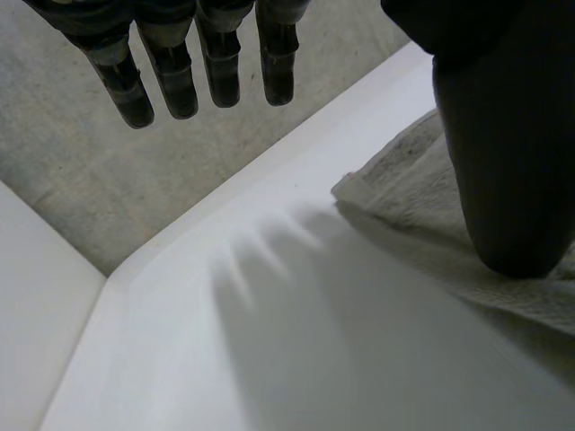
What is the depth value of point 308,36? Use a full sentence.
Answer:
The camera sees point 308,36 at a depth of 531 mm.
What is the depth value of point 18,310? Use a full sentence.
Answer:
The camera sees point 18,310 at a depth of 323 mm.
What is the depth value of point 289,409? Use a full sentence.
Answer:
The camera sees point 289,409 at a depth of 123 mm.
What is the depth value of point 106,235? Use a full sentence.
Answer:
The camera sees point 106,235 at a depth of 522 mm.
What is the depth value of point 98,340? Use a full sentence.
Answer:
The camera sees point 98,340 at a depth of 306 mm.
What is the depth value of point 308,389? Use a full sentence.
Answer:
The camera sees point 308,389 at a depth of 125 mm.
